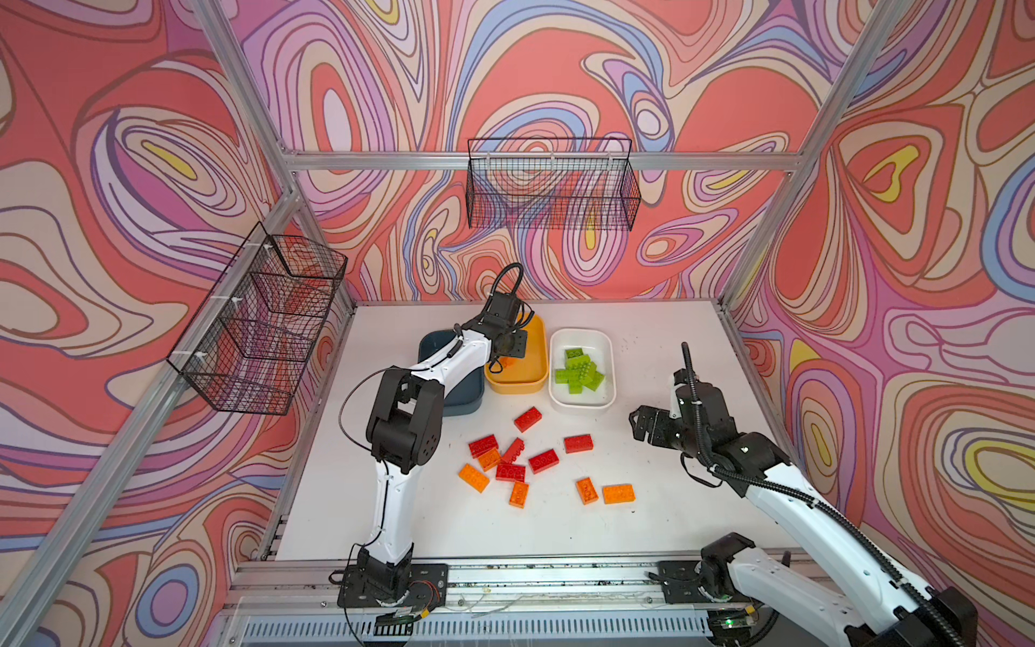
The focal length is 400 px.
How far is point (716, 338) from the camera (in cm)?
118.1
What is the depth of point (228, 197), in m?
0.77
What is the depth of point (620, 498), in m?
0.84
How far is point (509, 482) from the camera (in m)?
0.87
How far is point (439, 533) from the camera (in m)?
0.88
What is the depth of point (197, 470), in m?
0.68
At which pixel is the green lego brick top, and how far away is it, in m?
(582, 363), 1.063 m
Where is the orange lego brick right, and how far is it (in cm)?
(612, 494), 84.7 cm
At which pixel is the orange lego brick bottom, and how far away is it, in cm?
(519, 494), 85.9 cm
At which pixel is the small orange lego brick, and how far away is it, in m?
(487, 460), 0.899 m
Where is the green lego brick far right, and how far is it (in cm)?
(595, 379), 101.8 cm
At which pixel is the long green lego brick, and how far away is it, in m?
(561, 376), 1.047 m
